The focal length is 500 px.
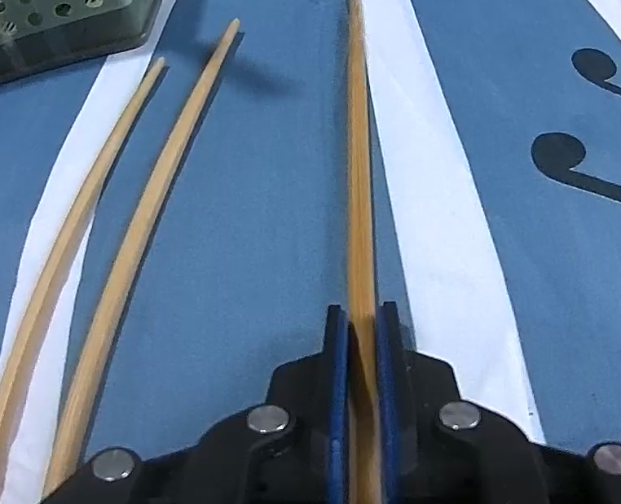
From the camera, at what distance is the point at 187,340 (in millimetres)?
138

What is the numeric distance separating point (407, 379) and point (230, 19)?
214mm

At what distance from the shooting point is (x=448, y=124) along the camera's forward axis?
17.3 centimetres

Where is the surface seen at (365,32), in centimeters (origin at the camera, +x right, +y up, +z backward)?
(2.4, 10.0, -21.3)

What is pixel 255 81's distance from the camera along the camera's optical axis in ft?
0.66

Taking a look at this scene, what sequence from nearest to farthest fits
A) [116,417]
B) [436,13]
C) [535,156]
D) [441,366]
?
[441,366] < [116,417] < [535,156] < [436,13]

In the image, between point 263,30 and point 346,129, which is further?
point 263,30

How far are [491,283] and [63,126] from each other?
188 millimetres

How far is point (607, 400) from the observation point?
110mm

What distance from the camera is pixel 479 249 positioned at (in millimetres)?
142

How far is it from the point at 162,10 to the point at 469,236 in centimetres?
21.5

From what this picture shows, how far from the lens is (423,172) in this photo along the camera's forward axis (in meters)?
0.16

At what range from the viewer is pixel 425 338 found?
0.13m

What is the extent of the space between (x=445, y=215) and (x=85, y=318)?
11.7cm

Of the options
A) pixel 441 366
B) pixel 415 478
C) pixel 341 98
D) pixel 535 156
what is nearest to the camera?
pixel 415 478

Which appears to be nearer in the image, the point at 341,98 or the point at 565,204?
the point at 565,204

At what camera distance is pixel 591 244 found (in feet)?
0.45

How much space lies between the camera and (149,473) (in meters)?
0.07

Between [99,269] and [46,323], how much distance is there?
2.6cm

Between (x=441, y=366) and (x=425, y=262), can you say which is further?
(x=425, y=262)

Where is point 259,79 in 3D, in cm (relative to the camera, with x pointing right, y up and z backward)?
(-2.2, 7.2, -20.1)

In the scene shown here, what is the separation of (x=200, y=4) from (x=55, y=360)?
0.20 metres

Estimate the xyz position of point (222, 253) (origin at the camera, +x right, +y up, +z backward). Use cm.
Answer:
(-2.7, -0.1, -15.3)
